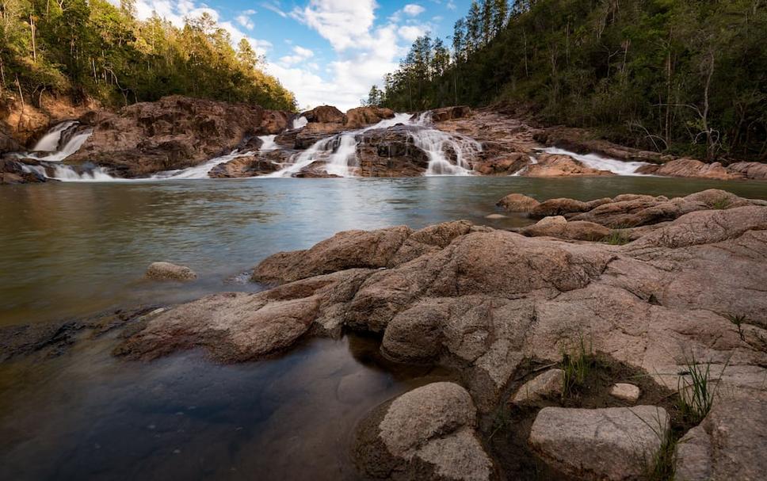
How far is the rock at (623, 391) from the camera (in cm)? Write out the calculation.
Edges: (610, 387), (640, 395)
Actual size ≈ 18.8 cm
Size in pixels = √((640 − 610)² + (395 − 387)²) = 31 px
Focal length ≈ 360 px
Distance = focal length × actual size ÷ size in pixels = 360 × 18.8 ÷ 31 = 218.3 cm
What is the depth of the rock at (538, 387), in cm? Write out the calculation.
Edges: (511, 399), (564, 386)
Actual size ≈ 35.9 cm
Size in pixels = √((564 − 511)² + (399 − 386)²) = 55 px
Distance = focal length × actual size ÷ size in pixels = 360 × 35.9 ÷ 55 = 235.0 cm
